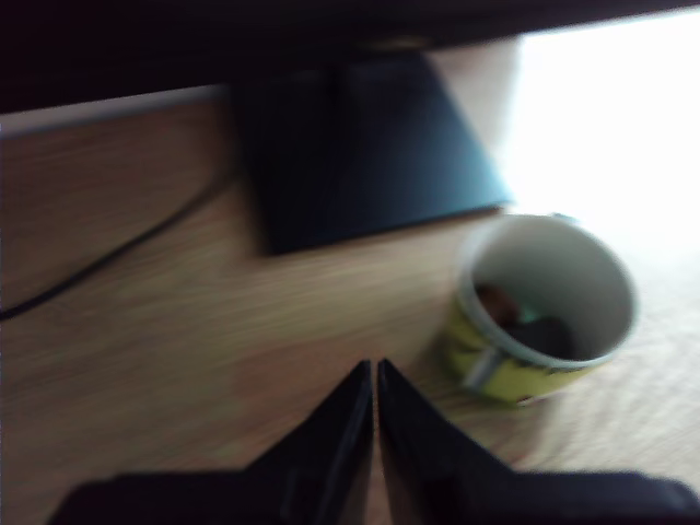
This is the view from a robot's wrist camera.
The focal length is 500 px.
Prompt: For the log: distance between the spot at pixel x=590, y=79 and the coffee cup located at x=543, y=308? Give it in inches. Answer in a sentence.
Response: It's about 13 in.

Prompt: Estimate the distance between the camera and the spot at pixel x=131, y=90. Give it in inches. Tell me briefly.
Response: Somewhere near 11 in.

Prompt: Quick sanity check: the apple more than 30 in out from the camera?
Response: I can't see the apple here.

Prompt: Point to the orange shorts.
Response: I can't find the orange shorts in this picture.

